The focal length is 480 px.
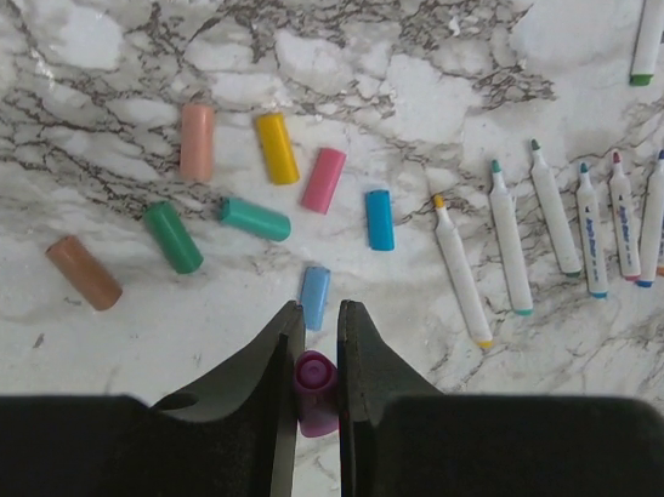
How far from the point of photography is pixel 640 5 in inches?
12.15

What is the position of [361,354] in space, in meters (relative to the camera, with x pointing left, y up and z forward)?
(-0.006, -0.022, 0.098)

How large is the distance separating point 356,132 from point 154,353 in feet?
0.46

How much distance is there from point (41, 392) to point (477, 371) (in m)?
0.25

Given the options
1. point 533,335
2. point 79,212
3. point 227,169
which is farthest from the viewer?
point 533,335

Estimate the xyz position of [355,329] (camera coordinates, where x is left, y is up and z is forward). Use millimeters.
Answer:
(-6, -20, 115)

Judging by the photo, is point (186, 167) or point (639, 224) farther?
point (639, 224)

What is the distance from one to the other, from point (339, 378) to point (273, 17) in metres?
0.16

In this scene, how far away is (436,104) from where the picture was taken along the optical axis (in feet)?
0.83

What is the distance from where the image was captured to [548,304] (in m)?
0.34

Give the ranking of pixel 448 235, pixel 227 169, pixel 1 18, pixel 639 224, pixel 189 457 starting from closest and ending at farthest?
pixel 189 457
pixel 1 18
pixel 227 169
pixel 448 235
pixel 639 224

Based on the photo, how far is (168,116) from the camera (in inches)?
7.57

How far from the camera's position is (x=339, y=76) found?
22.2 cm

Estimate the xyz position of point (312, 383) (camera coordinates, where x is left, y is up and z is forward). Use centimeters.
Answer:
(0.5, -3.4, 11.8)

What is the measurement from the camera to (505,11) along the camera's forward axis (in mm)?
258

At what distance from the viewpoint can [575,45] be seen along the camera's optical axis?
0.951 ft

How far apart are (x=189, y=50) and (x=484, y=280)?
21.5cm

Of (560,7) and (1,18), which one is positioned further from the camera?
(560,7)

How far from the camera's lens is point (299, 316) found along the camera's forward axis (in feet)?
0.42

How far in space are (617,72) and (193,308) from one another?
0.31m

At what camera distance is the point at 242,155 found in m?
0.21

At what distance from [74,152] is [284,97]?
8.8 cm

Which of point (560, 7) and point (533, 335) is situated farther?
point (533, 335)
